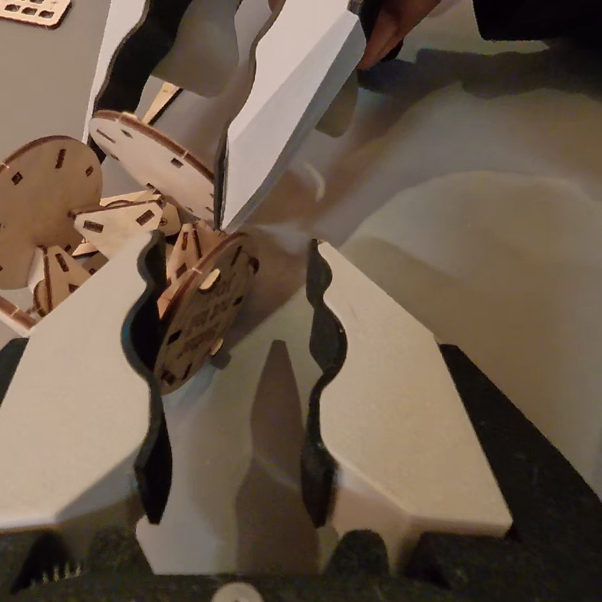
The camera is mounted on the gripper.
Input: depth of the wooden puzzle assembly at (101, 229)
Reply in plain English.
Output: Its depth is about 0.153 meters.
Input: depth of the spot at pixel (410, 599)
Reply in plain English.
Output: Its depth is about 0.054 meters.
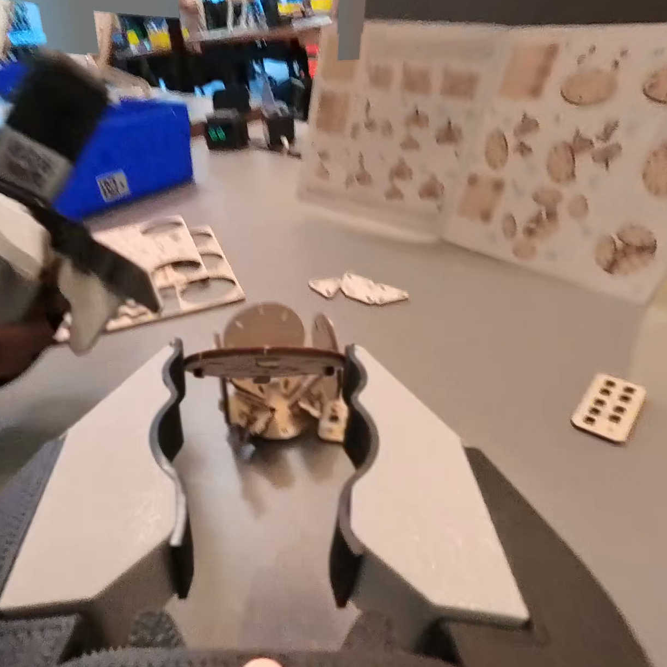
Input: depth of the blue bin at (134, 156)
Reply in plain English.
Output: Its depth is about 0.598 meters.
Input: depth of the small slotted wooden plate at (607, 408)
Reply in plain English.
Output: Its depth is about 0.277 meters.
